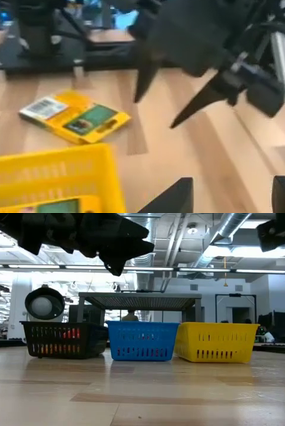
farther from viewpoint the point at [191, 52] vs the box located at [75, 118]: The box located at [75, 118]
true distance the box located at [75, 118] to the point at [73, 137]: 36 mm
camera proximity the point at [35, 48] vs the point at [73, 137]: The point at [73, 137]
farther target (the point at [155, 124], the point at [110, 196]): The point at [155, 124]
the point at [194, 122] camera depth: 418 mm
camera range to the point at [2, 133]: 409 mm
